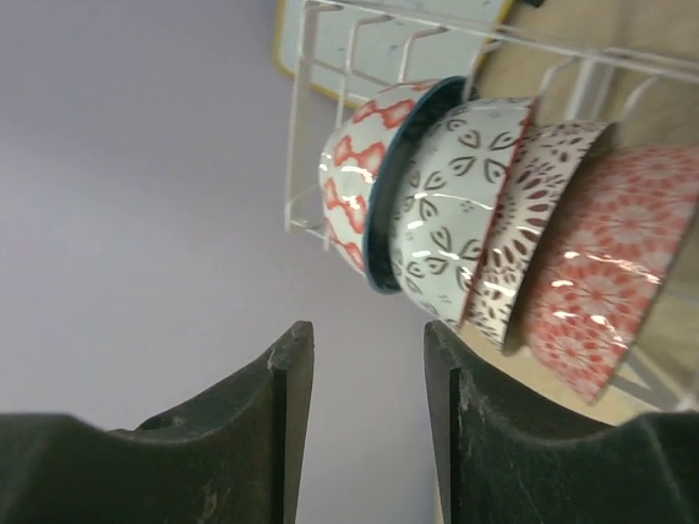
| the red bowl near (621,267) distance from viewpoint | 156 millimetres |
| range to the dark-patterned bowl near (538,232) | 171 millimetres |
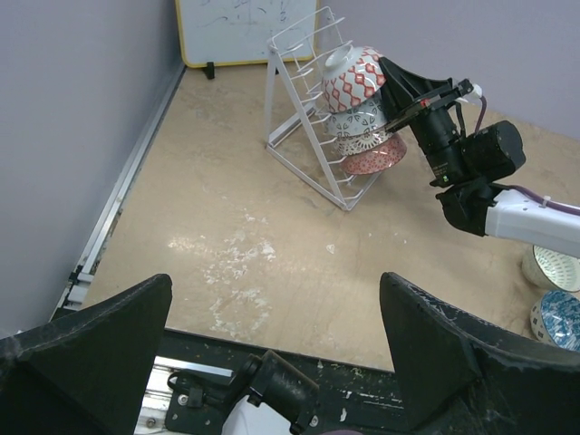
| the red bowl near (372,159) distance from viewpoint | 571 millimetres |
| range to the counter near (272,236) | 587 millimetres |
